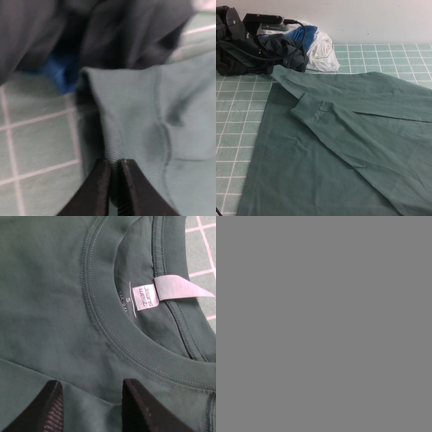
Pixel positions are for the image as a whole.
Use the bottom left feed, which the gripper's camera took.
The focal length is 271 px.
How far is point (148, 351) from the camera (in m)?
0.225
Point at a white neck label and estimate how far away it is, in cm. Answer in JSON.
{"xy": [146, 297], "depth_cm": 23.3}
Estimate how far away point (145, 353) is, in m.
0.225
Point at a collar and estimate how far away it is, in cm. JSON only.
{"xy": [126, 347], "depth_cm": 22.5}
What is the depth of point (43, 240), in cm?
23.2
